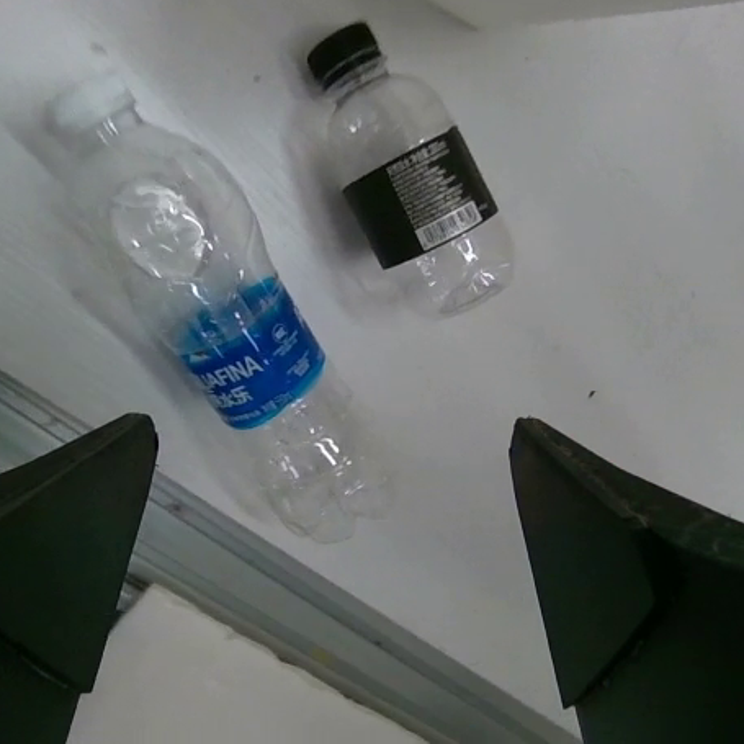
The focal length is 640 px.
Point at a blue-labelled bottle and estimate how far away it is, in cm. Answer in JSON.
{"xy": [174, 221], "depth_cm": 26.6}
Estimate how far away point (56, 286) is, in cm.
28.1
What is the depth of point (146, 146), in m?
0.261
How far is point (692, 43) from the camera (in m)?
0.384
